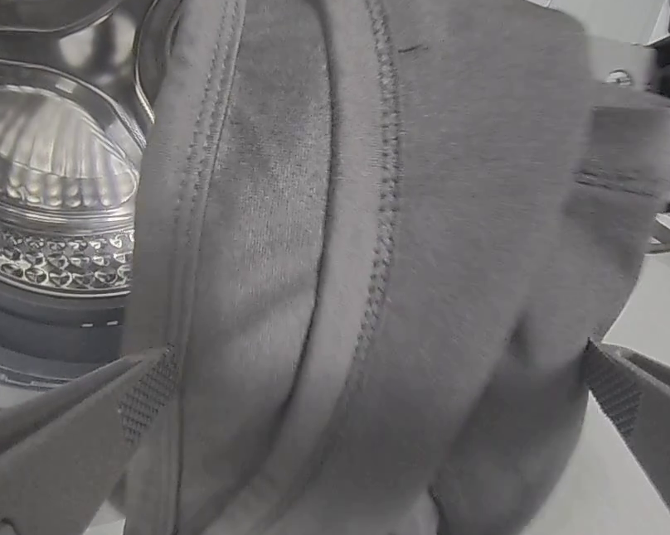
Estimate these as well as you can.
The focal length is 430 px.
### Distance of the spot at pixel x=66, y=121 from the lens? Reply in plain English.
In this image, the depth of the spot at pixel x=66, y=121 is roughly 17.4 inches.

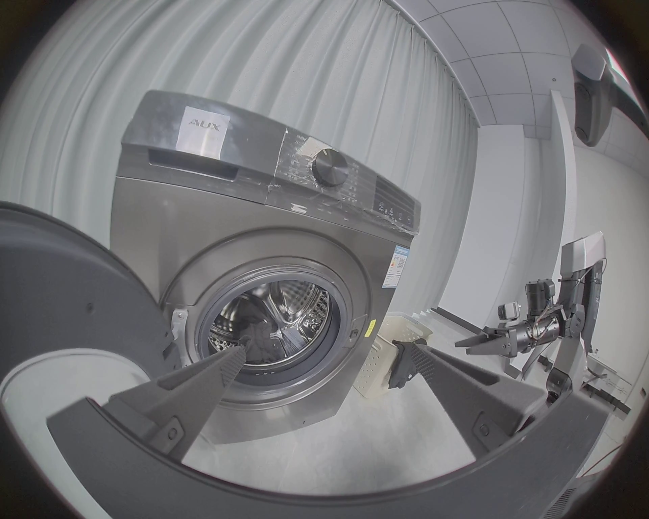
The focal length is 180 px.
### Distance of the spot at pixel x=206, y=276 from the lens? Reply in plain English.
In this image, the depth of the spot at pixel x=206, y=276 is roughly 9.1 inches.

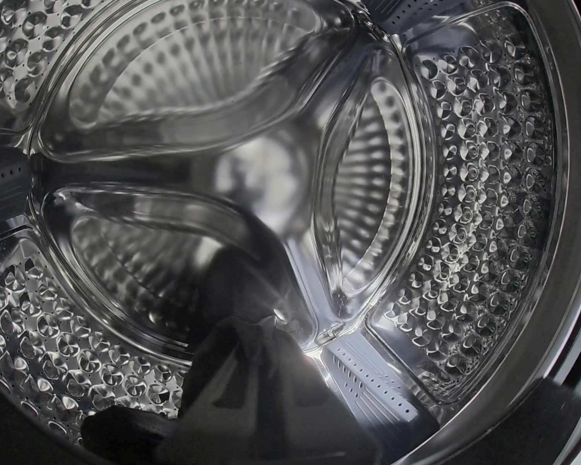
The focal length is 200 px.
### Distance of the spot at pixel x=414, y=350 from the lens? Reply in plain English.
In this image, the depth of the spot at pixel x=414, y=350 is roughly 8.6 inches.

